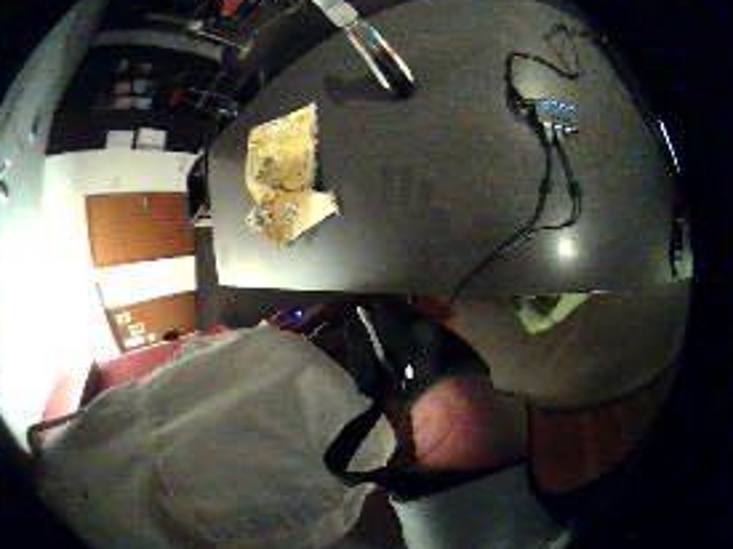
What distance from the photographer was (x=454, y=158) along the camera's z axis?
0.873 ft

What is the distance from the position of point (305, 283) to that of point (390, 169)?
0.983 ft

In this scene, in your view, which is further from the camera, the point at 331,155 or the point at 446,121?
the point at 331,155

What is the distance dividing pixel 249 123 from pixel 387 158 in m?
0.522

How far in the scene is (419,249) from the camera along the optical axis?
318 millimetres

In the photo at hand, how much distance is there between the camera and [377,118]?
30.8 centimetres

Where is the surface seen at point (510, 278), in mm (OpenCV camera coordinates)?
(202, 7, 259)

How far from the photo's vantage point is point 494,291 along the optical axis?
0.274 meters

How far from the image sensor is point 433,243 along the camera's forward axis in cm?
30.6

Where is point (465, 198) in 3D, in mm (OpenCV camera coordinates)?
(142, -106, 272)

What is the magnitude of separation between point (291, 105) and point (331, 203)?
31.3 centimetres

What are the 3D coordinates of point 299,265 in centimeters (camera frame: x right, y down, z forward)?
(-15.1, -2.1, 45.7)

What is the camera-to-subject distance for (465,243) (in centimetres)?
28.3

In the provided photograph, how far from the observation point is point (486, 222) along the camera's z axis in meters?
0.263

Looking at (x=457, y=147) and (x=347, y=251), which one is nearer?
(x=457, y=147)

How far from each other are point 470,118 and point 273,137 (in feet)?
1.331

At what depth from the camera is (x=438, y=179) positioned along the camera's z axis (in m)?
0.284

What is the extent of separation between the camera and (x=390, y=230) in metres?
0.337

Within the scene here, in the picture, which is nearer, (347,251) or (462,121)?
(462,121)

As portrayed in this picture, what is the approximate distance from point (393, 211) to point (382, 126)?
0.154 m

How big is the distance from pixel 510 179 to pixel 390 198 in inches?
7.20
